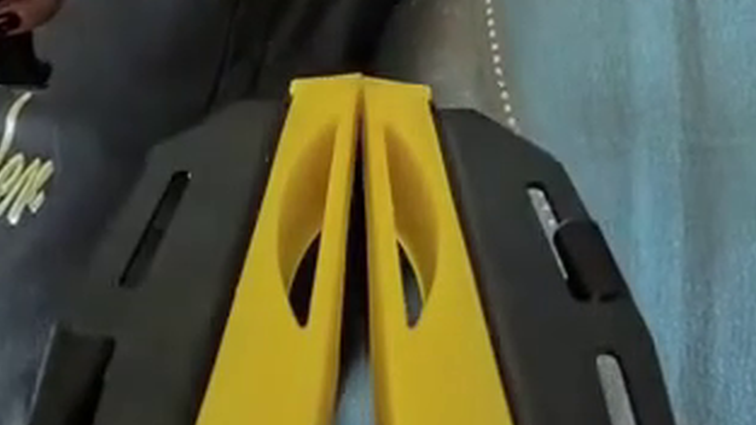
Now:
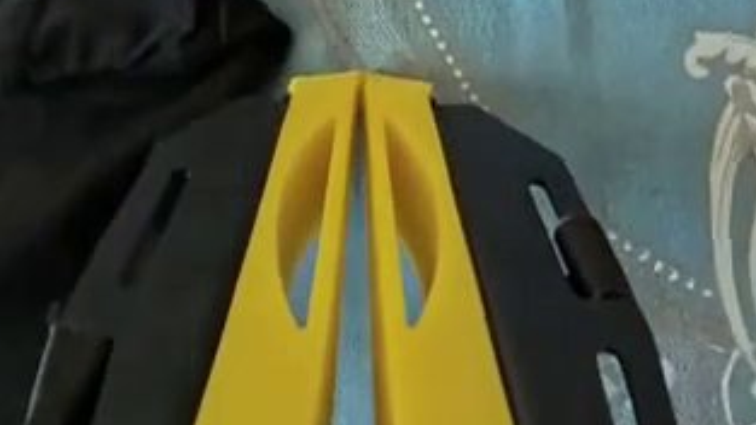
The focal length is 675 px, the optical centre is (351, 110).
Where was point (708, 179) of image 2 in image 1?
out of view
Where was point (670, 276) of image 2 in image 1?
out of view
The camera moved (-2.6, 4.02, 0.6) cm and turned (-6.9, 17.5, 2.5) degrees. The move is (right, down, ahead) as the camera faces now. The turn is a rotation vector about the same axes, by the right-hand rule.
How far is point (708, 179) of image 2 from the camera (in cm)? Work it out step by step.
Same point in image 1: out of view, so can't triangulate
Depth by eye ≈ 17.5 cm
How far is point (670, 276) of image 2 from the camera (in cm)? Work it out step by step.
Same point in image 1: out of view, so can't triangulate
Depth by eye ≈ 17.1 cm
